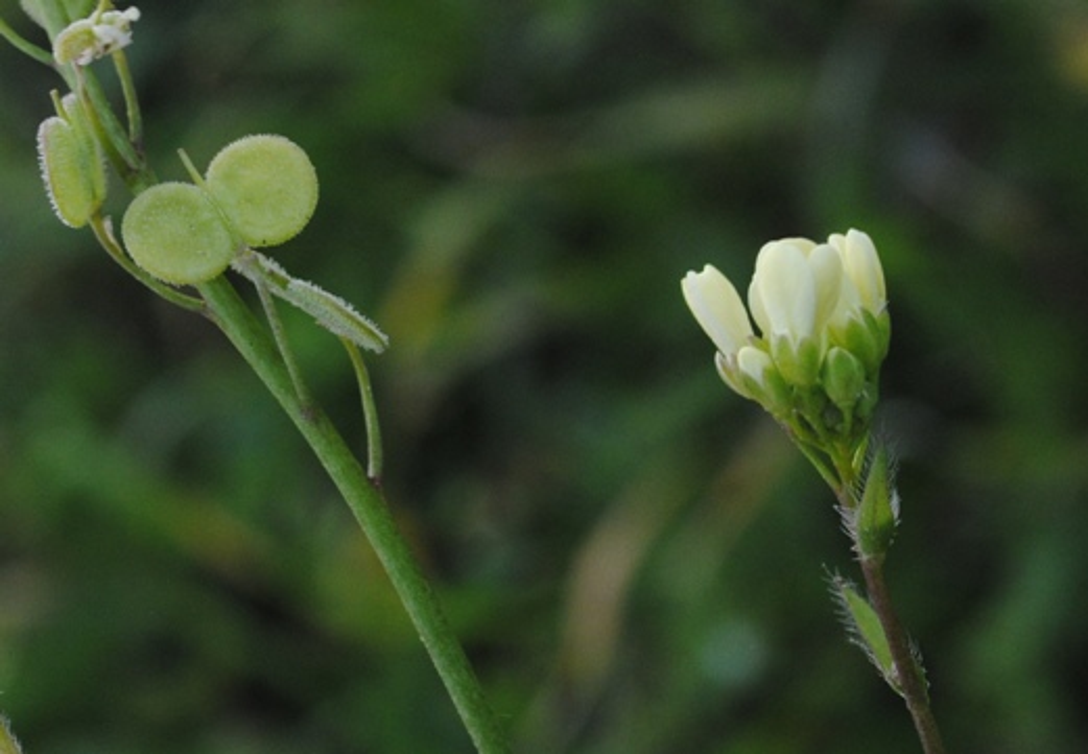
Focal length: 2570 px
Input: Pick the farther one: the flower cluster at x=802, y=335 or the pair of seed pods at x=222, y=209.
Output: The flower cluster
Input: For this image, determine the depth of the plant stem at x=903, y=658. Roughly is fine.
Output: 6 in
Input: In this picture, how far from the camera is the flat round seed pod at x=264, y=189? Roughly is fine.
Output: 6 in
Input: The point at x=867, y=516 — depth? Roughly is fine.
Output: 6 in
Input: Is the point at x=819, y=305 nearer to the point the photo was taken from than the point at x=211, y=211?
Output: No
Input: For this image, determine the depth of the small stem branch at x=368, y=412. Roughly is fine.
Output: 6 in
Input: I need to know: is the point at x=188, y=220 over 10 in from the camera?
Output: No
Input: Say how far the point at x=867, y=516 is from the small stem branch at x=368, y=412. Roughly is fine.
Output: 1 in
